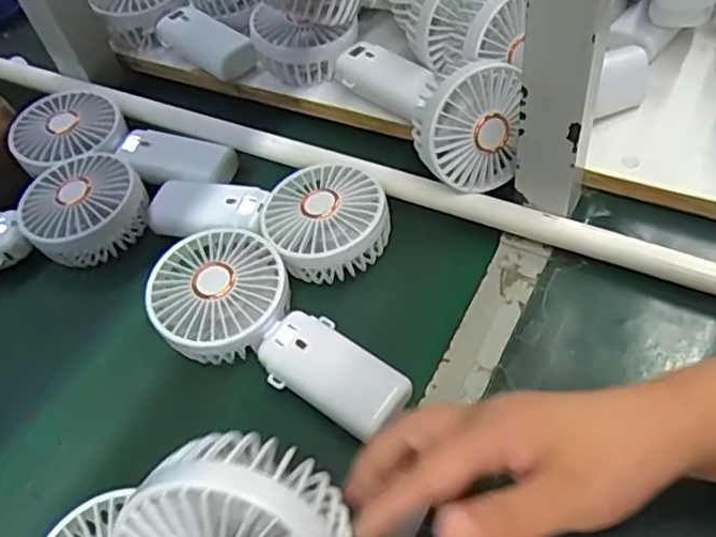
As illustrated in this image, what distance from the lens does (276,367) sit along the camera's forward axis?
0.409 meters

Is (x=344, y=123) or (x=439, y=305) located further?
(x=344, y=123)

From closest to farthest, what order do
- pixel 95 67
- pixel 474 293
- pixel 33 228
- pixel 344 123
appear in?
1. pixel 474 293
2. pixel 33 228
3. pixel 344 123
4. pixel 95 67

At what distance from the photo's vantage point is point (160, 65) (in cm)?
61.8

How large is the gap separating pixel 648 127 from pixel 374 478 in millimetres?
340

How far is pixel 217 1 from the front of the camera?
60.4cm

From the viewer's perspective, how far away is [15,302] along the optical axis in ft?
1.676

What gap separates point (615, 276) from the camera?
429 mm

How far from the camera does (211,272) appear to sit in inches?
17.10

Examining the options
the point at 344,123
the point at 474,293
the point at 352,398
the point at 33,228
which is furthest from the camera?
the point at 344,123

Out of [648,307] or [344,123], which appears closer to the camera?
[648,307]

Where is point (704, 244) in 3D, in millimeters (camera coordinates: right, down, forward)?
(245, -17, 455)

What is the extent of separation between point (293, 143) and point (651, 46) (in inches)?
11.64

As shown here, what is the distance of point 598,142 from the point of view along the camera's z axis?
1.542 feet

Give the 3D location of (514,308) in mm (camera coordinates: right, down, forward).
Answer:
(103, 26, 431)

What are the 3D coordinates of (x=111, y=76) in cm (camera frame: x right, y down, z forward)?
(-22.1, -17.3, 61.7)

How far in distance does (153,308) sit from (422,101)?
25.6 centimetres

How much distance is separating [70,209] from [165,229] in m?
0.066

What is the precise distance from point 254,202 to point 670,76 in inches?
13.42

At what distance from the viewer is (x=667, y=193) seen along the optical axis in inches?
17.63

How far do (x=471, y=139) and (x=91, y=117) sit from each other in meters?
0.320

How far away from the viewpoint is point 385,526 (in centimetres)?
27.6

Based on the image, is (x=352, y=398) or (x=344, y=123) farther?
(x=344, y=123)
